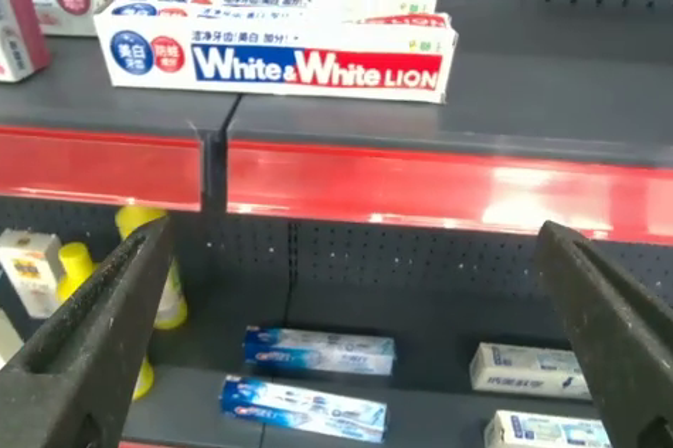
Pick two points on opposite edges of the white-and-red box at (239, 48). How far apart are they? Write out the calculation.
Physical size ≈ 21.3 cm
Edges: (101, 42), (452, 59)
Size in pixels = √((452 − 101)² + (59 − 42)²) = 351 px
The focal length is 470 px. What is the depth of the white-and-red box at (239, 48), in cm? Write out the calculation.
Distance = focal length × physical size ÷ size in pixels = 470 × 21.3 ÷ 351 = 28.5 cm
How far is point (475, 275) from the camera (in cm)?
73.6
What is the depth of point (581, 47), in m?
0.381
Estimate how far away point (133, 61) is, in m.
0.288
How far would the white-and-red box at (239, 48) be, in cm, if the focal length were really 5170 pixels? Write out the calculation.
Distance = focal length × physical size ÷ size in pixels = 5170 × 21.3 ÷ 351 = 313.7 cm
